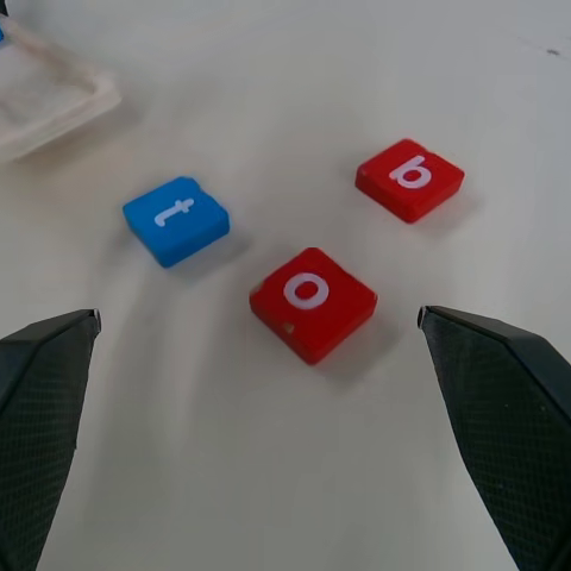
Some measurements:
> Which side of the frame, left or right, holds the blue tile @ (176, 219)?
Left
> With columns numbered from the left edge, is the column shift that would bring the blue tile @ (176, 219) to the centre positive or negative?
Positive
